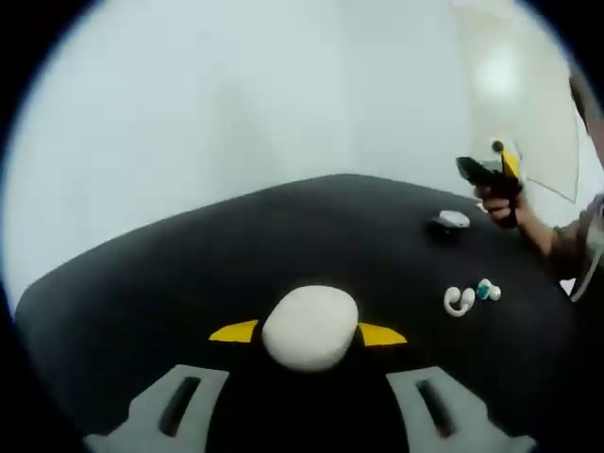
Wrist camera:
Please estimate how far the plain white wall located at (236, 104) lies from point (411, 92). [cm] Answer in JSON.
=> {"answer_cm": 61.6}
Find the depth of point (413, 171). [cm] Answer in JSON.
=> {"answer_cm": 65.9}
Along the viewing direction, how far away is point (282, 94) (cm)? Answer in JSON.
=> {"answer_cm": 46.1}
farther from camera: point (279, 248) than the plain white wall located at (236, 104)? Answer in JSON.
=> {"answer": false}
Which is the closer of the two, point (411, 92) or point (458, 115)? Answer in JSON.
=> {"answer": "point (458, 115)"}
Camera-to-point (460, 351) range (cm)? Answer in JSON.
=> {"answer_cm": 8.6}
